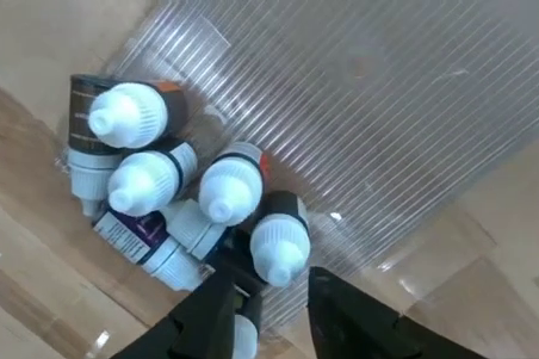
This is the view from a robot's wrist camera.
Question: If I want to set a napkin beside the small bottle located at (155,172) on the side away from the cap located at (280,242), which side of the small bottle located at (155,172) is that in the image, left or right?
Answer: left

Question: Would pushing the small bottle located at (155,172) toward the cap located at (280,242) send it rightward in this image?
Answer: yes

